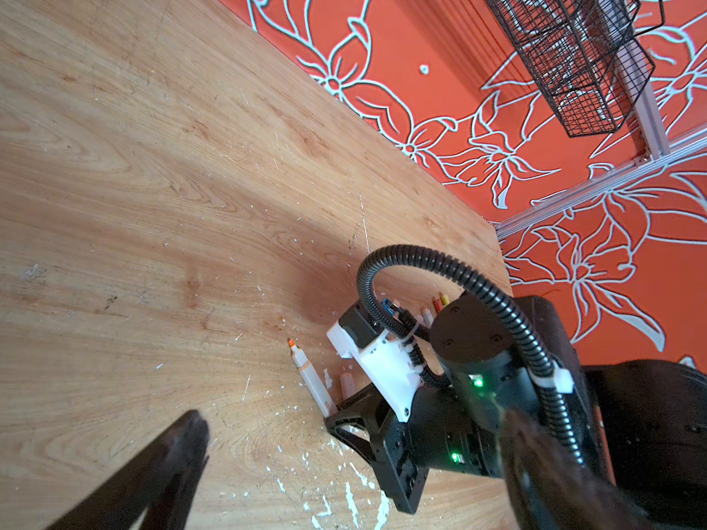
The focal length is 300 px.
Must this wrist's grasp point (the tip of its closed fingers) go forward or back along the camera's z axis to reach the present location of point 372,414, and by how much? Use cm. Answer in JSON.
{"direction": "forward", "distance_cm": 15.5}

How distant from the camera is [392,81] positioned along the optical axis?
575 mm

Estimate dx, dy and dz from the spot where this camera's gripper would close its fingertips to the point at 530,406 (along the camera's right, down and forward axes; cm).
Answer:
(9.9, 2.4, 7.1)

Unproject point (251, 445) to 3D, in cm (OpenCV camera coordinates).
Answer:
(-8.9, 14.7, 26.2)

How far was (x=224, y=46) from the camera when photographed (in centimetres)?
40.5

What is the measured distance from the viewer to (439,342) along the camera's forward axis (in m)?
0.189

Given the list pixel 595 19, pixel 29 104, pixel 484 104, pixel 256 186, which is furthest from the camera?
pixel 484 104

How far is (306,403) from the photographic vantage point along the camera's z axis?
0.310 m

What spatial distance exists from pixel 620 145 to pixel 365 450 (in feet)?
2.886

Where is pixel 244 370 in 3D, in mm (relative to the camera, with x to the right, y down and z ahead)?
(-102, 91, 279)

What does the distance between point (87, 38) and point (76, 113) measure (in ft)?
0.299

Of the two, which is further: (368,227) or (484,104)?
(484,104)

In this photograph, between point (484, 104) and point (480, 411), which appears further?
point (484, 104)

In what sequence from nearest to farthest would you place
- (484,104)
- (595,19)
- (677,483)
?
(677,483), (595,19), (484,104)

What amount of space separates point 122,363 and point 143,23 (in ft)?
1.164

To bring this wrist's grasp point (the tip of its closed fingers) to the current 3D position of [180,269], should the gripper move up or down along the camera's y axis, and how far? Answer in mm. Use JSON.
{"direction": "up", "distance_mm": 45}

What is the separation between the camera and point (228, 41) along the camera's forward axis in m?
0.414

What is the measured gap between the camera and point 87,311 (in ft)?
0.713

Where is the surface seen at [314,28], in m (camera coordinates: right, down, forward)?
(-0.067, -0.378, 0.494)

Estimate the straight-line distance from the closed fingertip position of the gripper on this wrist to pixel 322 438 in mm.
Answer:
245

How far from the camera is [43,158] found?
22.8cm

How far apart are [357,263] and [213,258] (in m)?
0.204

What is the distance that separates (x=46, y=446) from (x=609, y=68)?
872mm

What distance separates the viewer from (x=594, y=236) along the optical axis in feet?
2.611

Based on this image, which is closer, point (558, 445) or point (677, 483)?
point (558, 445)

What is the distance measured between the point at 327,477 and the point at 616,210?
2.973 ft

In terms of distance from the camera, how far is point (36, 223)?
0.699 ft
